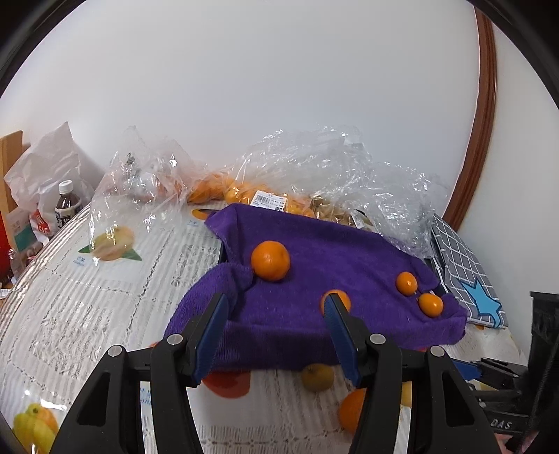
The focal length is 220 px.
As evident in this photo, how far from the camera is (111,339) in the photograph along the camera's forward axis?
0.396 feet

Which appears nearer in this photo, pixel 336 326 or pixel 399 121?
pixel 336 326

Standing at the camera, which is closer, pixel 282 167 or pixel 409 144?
pixel 282 167

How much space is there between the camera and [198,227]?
29.2 cm

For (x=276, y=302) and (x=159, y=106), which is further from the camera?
(x=159, y=106)

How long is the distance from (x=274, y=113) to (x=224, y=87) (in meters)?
0.122

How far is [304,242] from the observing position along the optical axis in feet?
1.058

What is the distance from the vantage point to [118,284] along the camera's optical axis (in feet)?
0.551

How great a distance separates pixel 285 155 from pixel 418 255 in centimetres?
31.6

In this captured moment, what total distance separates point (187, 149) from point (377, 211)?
41.6 cm

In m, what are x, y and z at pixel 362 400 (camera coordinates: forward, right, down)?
(0.112, 0.061, 0.112)

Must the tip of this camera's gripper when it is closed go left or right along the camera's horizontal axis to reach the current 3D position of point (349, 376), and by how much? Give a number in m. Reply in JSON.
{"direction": "right", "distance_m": 0.027}

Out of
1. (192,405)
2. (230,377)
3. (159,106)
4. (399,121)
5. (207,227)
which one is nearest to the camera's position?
(192,405)

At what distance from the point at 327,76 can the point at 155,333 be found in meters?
0.528

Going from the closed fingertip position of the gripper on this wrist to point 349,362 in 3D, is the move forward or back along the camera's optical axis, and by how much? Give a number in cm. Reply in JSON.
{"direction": "back", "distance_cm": 6.4}

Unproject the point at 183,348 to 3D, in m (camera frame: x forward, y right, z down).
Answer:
(0.069, -0.036, 0.041)

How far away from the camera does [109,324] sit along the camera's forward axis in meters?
0.131

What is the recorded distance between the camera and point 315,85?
36.6 centimetres

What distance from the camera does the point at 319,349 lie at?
15.0 centimetres

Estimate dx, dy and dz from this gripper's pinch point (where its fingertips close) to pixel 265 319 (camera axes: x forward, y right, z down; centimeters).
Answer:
(5.6, -1.0, 3.6)

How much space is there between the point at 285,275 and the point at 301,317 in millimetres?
62

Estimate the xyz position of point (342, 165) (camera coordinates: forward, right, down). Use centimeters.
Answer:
(41.4, 13.8, -16.0)

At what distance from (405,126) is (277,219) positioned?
44.6 cm

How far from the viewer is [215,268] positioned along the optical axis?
17.8 cm

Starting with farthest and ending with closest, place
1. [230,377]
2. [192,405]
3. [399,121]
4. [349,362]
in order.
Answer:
[399,121] > [230,377] > [192,405] > [349,362]

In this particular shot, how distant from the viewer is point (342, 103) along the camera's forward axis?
392mm

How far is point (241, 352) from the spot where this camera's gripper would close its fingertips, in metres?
0.051
